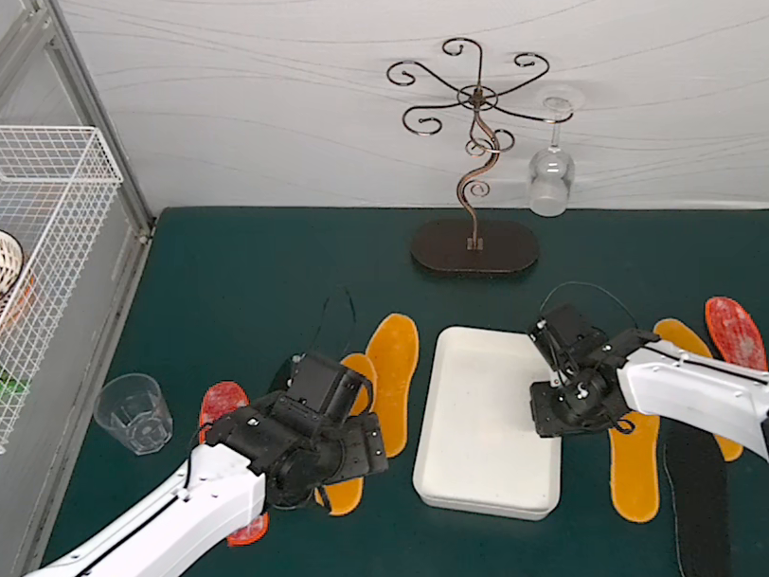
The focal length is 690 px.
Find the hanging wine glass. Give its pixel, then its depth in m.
(552, 171), 0.990 m
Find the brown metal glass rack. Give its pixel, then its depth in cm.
(440, 247), 118.3 cm
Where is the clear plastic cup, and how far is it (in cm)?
(110, 399), 94.5 cm
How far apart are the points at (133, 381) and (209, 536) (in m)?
0.464
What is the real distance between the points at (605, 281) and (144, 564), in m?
0.866
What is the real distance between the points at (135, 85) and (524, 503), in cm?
84.0
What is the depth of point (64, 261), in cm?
71.3
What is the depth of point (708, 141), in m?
1.175
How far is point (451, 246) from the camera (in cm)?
116.9
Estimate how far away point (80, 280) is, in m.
0.741
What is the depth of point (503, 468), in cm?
94.5
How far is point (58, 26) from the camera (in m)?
0.964
